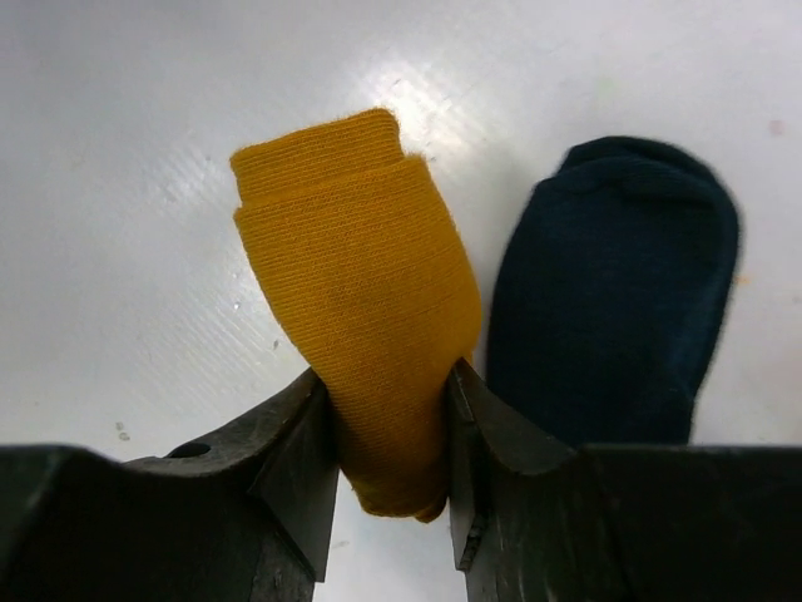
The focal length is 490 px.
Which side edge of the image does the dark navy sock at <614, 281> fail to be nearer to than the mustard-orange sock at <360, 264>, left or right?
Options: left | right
left
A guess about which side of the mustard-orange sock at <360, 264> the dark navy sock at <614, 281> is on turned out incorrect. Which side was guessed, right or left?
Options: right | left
left
